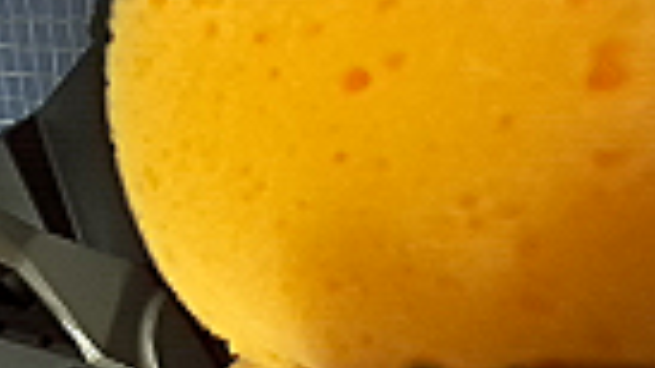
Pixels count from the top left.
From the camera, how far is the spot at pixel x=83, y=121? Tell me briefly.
It's 43.0cm away.
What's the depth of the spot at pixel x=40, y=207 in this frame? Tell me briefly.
Depth: 44.1cm.
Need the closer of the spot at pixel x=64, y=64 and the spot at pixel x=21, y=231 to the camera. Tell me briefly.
The closer one is the spot at pixel x=21, y=231.
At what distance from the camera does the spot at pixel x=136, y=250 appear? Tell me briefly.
Roughly 39.8cm.
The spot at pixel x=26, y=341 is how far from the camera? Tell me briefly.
It's roughly 24.9cm from the lens.
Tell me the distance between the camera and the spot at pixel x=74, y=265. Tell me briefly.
I'd estimate 28.0cm.
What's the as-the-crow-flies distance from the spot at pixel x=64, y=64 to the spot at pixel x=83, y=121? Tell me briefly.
Straight line: 39.1cm.
